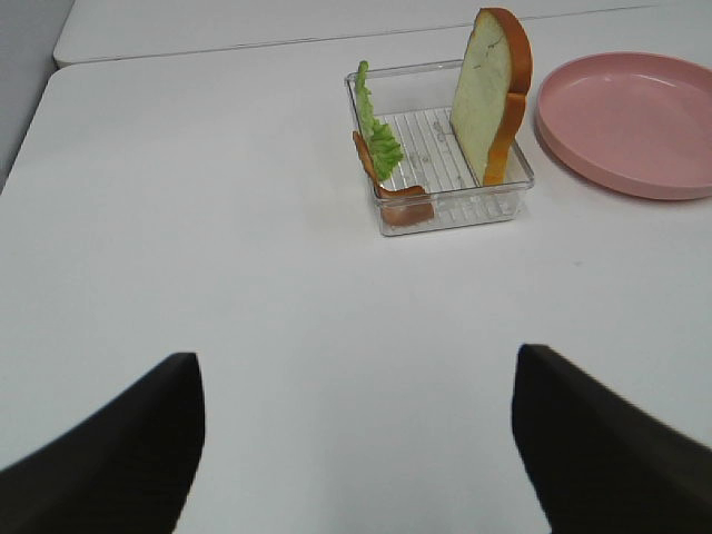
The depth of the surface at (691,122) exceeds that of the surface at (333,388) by 17.0 centimetres.
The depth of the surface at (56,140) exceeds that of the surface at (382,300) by 14.2 centimetres.
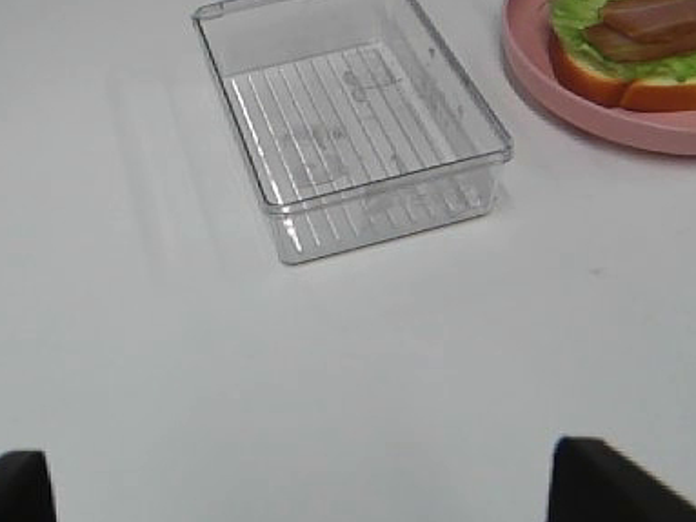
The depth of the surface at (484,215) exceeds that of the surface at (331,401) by 7.8 centimetres.
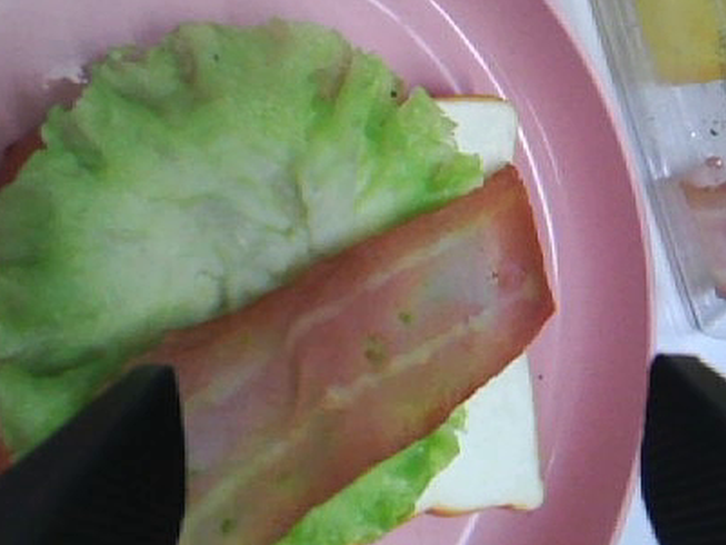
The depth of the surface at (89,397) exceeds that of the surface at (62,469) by 7.1 centimetres.
